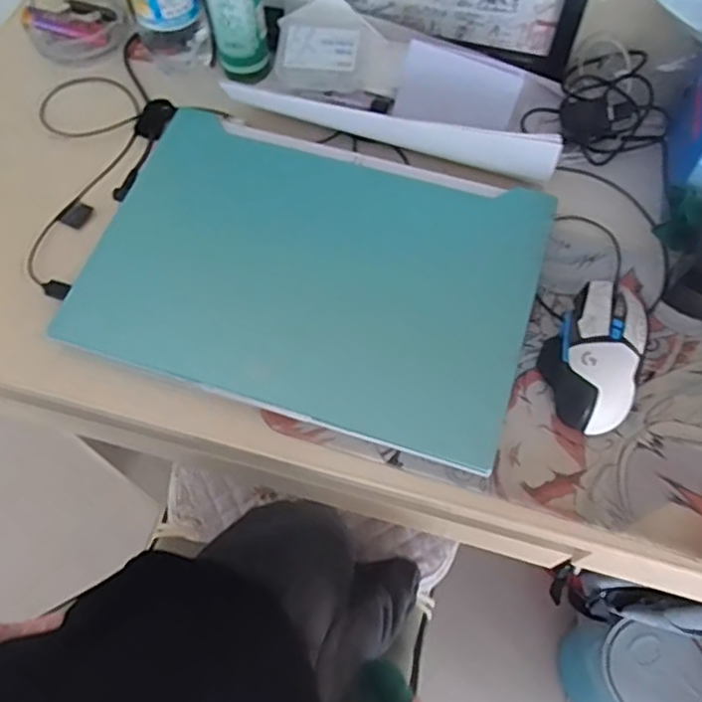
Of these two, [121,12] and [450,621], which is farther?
[450,621]

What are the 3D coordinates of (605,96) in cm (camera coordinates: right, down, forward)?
(22.4, -22.4, 57.1)

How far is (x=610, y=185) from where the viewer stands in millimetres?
587

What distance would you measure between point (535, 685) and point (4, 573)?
3.538ft

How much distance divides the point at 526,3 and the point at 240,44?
26.1cm

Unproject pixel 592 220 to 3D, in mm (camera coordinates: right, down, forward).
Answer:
(210, -114, 565)

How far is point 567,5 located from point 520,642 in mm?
975

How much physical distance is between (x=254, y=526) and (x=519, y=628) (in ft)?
2.07

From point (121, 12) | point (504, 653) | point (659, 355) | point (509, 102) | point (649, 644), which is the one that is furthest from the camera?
point (504, 653)

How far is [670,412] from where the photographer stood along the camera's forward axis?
0.49m

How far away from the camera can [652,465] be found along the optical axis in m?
0.47

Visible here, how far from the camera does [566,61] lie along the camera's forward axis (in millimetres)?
596

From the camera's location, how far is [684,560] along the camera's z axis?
447mm

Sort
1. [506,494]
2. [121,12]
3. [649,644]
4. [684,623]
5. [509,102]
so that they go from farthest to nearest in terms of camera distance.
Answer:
[649,644] > [684,623] > [121,12] > [509,102] > [506,494]

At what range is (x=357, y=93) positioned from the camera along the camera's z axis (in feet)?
2.01

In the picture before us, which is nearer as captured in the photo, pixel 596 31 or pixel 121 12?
pixel 596 31

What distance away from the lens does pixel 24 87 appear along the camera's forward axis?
630 mm

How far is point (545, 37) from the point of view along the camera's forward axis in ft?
1.94

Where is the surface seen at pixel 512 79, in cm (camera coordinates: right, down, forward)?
(13.9, -23.4, 55.6)

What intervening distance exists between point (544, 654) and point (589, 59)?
3.037ft

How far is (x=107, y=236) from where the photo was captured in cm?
53.4

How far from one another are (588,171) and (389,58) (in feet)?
0.70
